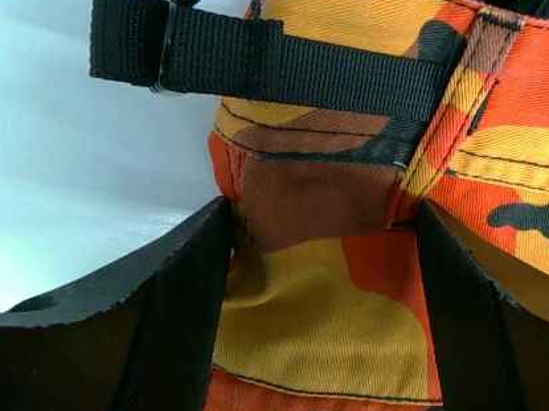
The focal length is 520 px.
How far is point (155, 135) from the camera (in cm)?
14.3
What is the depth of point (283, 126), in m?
0.125
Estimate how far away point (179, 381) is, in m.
0.100
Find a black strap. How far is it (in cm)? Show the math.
Location: (225, 56)
Opposite edges: (92, 29), (442, 94)
Size in the image = √((442 − 92)² + (94 − 29)²) = 356 px
True size ≈ 7.8 cm
Depth = focal length × true size / size in the image = 520 × 7.8 / 356 = 11.4 cm
